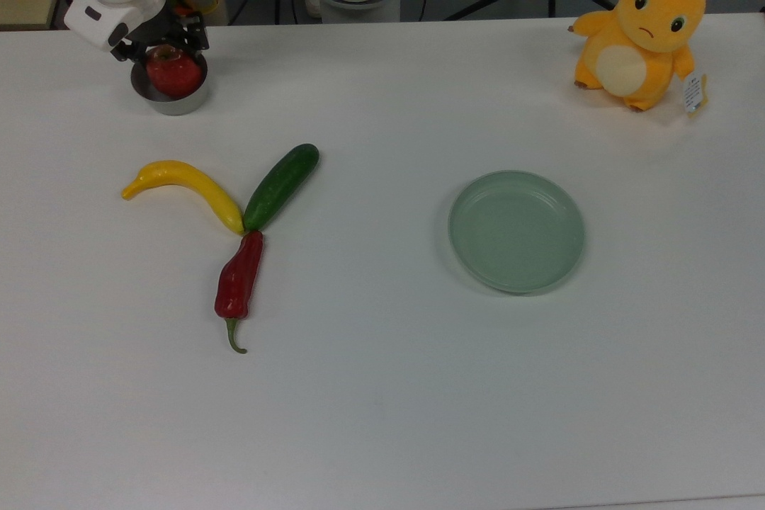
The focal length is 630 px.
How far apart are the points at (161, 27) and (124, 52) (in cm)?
11.5
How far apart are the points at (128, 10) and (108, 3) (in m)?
0.024
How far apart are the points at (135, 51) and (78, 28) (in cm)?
14.1
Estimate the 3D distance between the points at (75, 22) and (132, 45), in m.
0.162
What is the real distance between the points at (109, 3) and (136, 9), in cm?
3.0
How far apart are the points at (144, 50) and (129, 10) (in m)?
0.146
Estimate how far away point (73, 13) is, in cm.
77.2
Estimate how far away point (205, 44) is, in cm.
93.3
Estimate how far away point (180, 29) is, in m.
0.890
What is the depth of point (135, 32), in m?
0.834
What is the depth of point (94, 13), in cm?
76.9
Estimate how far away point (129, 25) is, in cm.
78.9
